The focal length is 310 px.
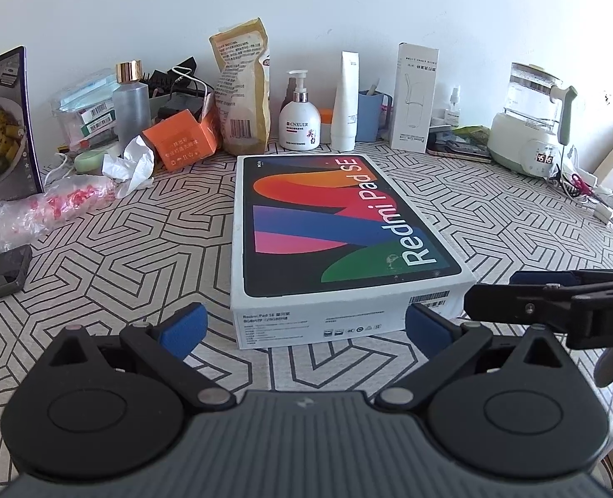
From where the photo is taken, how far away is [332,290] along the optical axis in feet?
0.64

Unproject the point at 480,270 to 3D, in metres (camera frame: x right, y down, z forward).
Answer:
(0.176, 0.023, 0.280)

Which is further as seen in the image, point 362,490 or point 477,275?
point 477,275

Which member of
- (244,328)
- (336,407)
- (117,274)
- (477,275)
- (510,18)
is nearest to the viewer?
(336,407)

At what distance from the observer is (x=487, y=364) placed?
8.1 cm

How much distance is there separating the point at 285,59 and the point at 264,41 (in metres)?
0.21

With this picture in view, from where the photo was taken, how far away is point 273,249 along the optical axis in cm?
22.9

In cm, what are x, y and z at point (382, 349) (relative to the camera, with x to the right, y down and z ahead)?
(5.3, 7.1, 20.6)

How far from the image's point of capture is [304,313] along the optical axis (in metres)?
0.19

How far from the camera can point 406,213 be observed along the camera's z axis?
0.28 meters

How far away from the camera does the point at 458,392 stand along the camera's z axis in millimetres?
56

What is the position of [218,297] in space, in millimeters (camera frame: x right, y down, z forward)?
(-69, 39, 239)

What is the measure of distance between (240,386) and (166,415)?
139mm

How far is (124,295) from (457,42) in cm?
78.4

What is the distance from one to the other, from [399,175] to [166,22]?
556 mm

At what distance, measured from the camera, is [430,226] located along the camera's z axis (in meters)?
0.26

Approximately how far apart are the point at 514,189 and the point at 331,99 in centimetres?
41.1

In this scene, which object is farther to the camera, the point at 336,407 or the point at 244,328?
the point at 244,328

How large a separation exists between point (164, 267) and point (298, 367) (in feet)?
0.52

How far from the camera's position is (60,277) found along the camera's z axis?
0.24 meters

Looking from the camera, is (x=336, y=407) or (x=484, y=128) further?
(x=484, y=128)

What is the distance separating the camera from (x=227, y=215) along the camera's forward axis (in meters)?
0.34

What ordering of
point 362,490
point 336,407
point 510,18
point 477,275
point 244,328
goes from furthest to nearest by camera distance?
point 510,18 → point 477,275 → point 244,328 → point 336,407 → point 362,490
